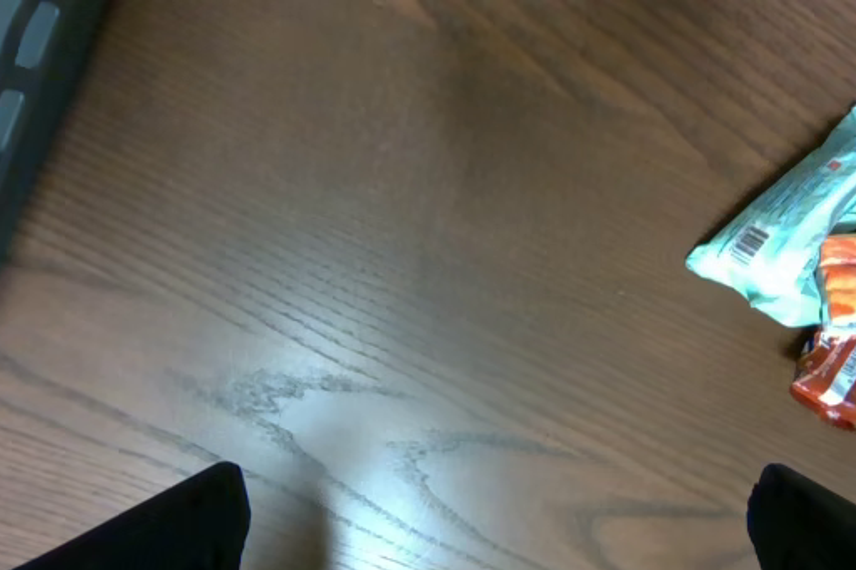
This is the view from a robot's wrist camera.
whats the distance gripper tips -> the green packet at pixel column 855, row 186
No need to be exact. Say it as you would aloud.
twenty-six centimetres
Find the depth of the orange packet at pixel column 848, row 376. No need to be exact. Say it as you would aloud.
thirty centimetres
